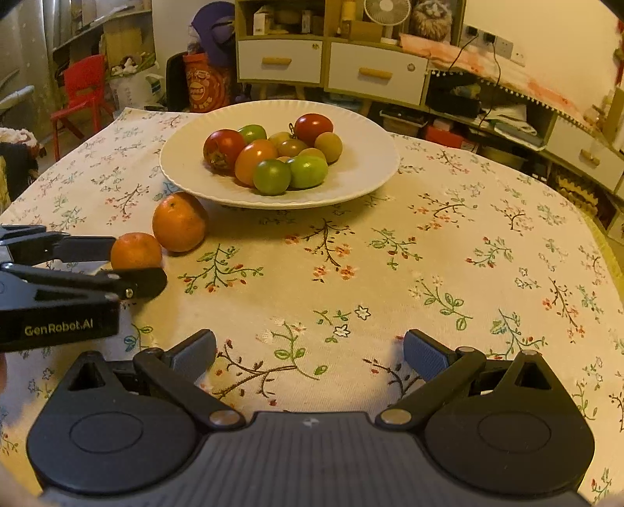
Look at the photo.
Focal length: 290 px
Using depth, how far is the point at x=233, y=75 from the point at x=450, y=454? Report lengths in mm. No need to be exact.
1546
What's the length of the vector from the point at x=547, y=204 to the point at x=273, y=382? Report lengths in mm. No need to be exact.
368
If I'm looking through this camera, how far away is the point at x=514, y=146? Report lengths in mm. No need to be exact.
868
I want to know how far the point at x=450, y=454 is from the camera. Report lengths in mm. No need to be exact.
42
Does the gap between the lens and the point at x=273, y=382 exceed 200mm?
No.
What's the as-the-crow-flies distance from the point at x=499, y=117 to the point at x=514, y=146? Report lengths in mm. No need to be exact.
134
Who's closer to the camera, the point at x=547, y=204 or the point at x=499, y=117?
point at x=547, y=204
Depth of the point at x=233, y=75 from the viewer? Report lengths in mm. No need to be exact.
1176
